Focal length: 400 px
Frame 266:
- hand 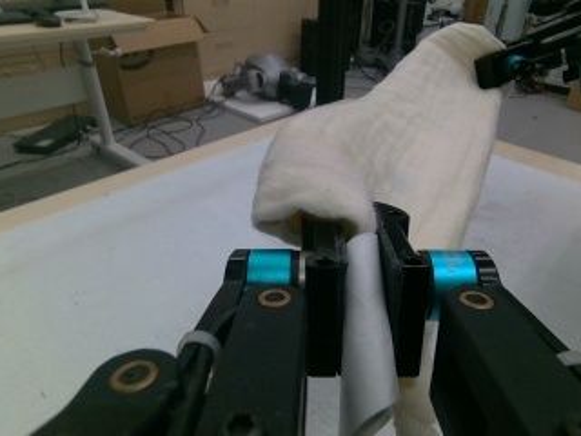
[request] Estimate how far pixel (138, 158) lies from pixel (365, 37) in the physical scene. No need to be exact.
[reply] 2.9 meters
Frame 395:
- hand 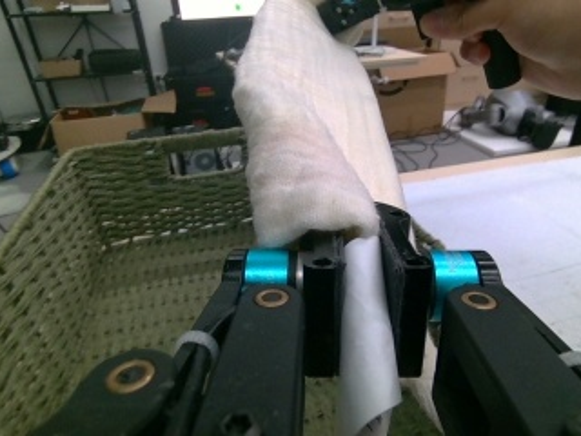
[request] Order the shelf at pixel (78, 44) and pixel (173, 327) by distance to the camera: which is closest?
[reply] Pixel (173, 327)
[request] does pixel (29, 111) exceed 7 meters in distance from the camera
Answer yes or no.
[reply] No
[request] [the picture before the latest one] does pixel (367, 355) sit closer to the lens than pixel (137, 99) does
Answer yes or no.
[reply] Yes
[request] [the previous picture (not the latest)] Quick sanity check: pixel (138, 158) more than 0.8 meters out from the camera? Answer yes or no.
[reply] Yes
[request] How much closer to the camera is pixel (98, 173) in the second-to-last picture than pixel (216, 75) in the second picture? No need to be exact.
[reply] 0.9 meters
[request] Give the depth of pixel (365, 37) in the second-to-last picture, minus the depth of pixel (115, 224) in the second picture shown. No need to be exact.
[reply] 3.4 meters
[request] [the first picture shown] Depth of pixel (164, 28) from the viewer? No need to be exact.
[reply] 2.2 meters
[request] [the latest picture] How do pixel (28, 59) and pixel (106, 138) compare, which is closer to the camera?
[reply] Pixel (106, 138)
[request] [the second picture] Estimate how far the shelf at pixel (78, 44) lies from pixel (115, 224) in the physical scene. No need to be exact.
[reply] 2.9 meters
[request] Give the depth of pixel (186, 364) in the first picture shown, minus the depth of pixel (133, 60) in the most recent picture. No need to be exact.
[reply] -2.6 meters
